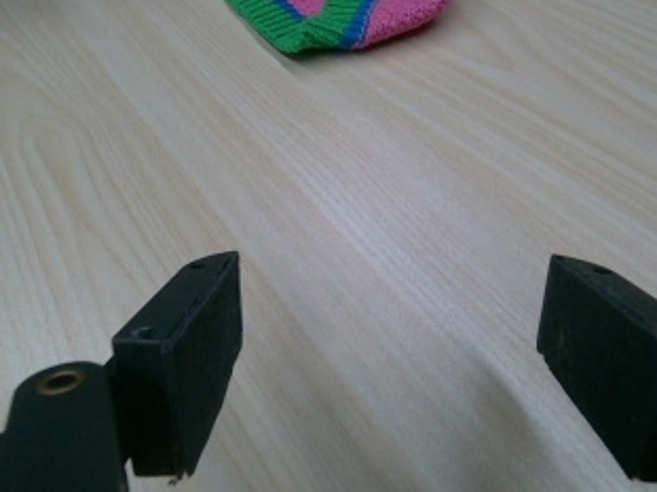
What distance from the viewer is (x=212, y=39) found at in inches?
8.43

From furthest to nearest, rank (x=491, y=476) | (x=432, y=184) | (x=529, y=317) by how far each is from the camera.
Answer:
1. (x=432, y=184)
2. (x=529, y=317)
3. (x=491, y=476)

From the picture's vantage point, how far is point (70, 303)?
14.1 cm

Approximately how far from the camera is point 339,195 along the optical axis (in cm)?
15.5

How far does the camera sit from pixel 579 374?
0.265 feet

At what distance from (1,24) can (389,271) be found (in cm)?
24.3

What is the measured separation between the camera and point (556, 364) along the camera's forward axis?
0.100m

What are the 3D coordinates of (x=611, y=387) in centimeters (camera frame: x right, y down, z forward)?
(4.6, 2.3, 7.2)

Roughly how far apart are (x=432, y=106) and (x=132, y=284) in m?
0.124

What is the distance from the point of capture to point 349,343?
125 millimetres

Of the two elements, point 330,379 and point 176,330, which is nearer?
point 176,330

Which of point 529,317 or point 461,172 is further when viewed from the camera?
point 461,172

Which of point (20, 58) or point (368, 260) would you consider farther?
point (20, 58)

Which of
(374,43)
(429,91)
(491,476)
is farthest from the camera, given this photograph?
(374,43)

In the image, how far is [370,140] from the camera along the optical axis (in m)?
0.168

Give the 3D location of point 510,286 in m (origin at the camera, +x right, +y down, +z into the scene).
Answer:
(0.052, 0.012, 0.130)

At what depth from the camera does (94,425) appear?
54 mm

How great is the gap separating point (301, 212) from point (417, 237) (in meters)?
0.039

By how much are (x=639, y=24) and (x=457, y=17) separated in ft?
0.256

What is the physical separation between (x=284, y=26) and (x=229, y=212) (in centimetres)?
10.1

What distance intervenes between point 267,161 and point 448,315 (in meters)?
0.085

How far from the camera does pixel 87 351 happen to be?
0.430 feet

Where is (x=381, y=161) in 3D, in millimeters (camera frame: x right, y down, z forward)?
(19, -30, 161)
